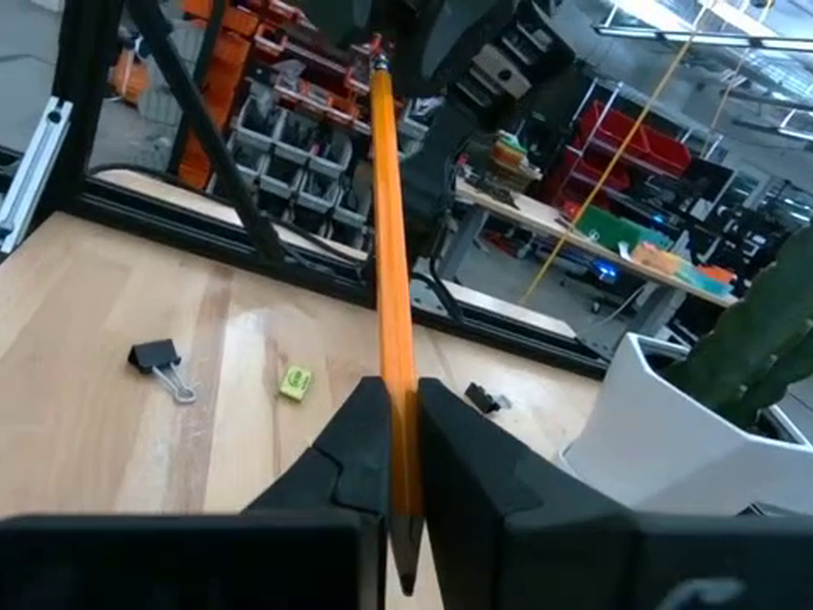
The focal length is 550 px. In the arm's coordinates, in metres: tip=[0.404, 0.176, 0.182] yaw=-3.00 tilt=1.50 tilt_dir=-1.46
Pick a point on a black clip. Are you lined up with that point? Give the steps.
Black clip: pixel (156, 360)
Where the gripper would land, going straight down: (397, 400)
Error right in the picture ≈ -0.089 m
Error up in the picture ≈ 0.251 m
Picture right, in the arm's axes = (cos(yaw), sin(yaw)) = (cos(-3.00), sin(-3.00)) = (-0.990, -0.141)
Picture up, in the arm's axes = (-sin(yaw), cos(yaw)) = (0.141, -0.990)
Move = error right × picture right + error up × picture up = -0.089 × (-0.990, -0.141) + 0.251 × (0.141, -0.990) = (0.124, -0.236) m
Target = tip + move = (0.404, 0.176) + (0.124, -0.236) = (0.528, -0.060) m
Length of the move = √(0.124² + (-0.236)²) = 0.267 m
Lined up (within 0.02 m)? 0.267 ≥ 0.02, so no
